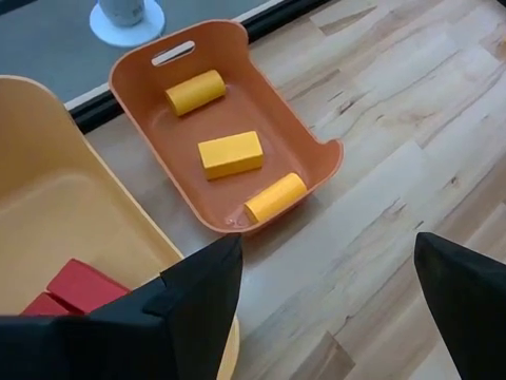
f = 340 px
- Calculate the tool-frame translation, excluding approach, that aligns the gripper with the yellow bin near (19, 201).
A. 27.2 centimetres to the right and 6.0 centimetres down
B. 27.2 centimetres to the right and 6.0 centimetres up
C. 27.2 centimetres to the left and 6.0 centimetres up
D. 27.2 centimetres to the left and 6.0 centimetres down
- D
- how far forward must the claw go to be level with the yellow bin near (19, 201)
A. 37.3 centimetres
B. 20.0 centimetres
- B
